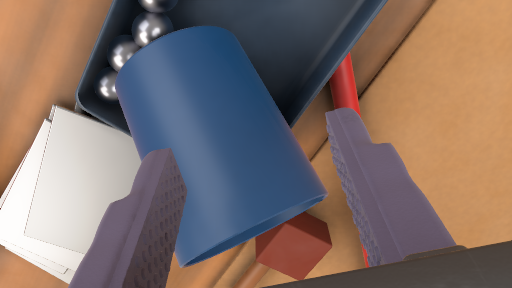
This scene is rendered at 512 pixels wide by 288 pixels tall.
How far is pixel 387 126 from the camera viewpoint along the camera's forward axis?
1.051ft

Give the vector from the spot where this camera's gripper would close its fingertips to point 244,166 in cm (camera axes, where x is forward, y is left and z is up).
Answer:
(4.4, 0.4, -0.7)

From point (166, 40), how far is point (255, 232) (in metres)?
0.13

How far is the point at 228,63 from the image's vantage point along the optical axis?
222 millimetres

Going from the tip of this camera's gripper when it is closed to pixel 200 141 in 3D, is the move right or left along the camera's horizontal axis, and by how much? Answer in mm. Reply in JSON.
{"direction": "left", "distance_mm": 26}

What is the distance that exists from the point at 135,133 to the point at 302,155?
90mm

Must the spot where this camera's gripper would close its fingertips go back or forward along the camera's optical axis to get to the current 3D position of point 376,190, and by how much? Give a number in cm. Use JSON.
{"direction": "back", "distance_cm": 5.3}

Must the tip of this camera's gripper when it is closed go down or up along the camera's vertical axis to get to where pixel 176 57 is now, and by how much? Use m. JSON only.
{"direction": "up", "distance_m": 0.048}

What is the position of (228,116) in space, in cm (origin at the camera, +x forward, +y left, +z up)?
(20.6, 1.4, 1.4)

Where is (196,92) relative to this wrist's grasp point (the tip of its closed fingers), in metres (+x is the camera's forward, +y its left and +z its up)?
(0.056, 0.029, 0.029)

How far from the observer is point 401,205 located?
92mm

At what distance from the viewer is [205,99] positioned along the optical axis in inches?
8.17

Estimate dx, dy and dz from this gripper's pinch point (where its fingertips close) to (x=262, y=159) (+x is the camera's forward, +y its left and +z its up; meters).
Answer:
(0.048, -0.004, -0.004)

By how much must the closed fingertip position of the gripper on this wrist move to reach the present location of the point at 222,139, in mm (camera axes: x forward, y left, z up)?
(48, 15, 5)

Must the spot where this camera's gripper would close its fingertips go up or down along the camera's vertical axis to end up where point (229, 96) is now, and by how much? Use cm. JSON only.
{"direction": "up", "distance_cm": 2.7}

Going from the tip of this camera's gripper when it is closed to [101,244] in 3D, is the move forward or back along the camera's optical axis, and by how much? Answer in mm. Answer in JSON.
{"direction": "back", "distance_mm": 45}

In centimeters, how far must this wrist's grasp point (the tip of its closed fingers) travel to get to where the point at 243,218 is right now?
4.8

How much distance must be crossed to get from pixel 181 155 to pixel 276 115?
56 mm

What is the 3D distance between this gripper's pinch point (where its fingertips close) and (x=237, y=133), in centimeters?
5.2

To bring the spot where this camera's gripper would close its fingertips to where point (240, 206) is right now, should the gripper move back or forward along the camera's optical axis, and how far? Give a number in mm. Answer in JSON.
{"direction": "forward", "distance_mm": 38}
